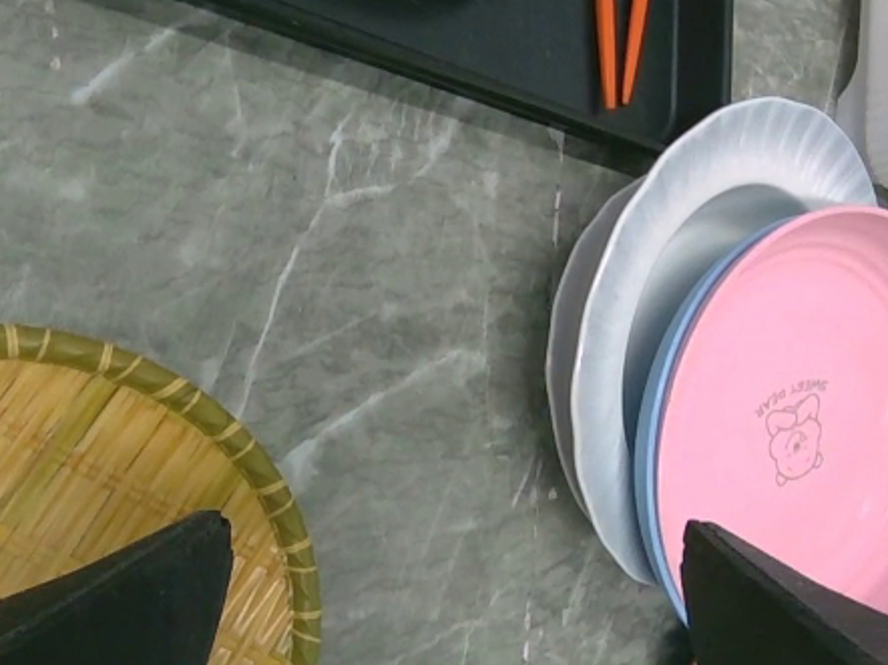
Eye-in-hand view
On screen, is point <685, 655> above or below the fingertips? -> below
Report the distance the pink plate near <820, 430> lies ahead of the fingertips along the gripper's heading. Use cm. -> 15.2 cm
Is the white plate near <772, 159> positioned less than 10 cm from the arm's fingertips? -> no
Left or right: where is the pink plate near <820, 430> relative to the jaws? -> right
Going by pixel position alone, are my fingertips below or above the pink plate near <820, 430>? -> below
